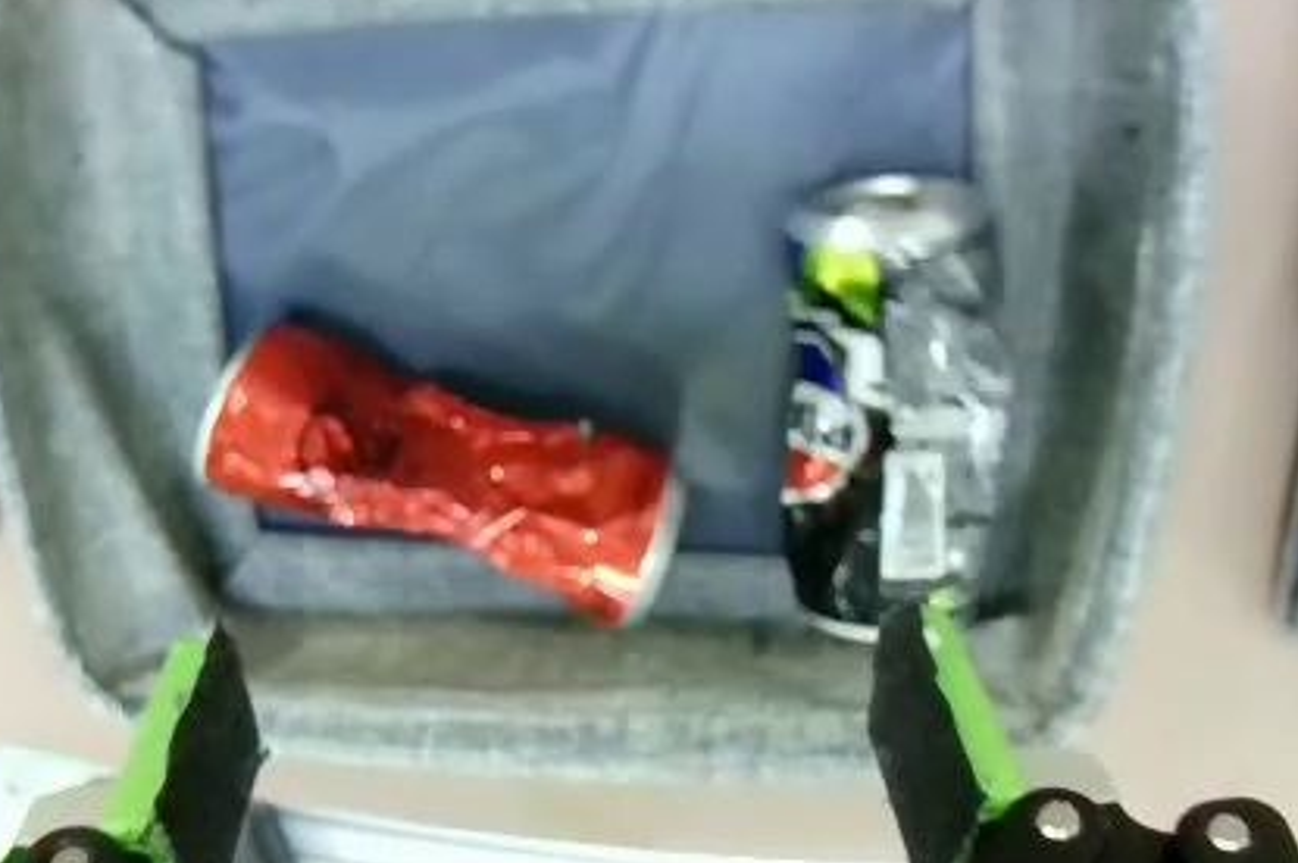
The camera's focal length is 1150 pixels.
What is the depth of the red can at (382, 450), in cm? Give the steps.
True size ≈ 12.3 cm
Opposite edges: (216, 394), (670, 548)
Size in the image = sqrt((670 - 216)^2 + (548 - 394)^2) = 479 px
Distance = focal length * true size / size in the image = 1150 * 12.3 / 479 = 29.5 cm
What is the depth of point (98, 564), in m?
0.31
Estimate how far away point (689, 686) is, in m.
0.30
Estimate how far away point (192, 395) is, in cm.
34.1
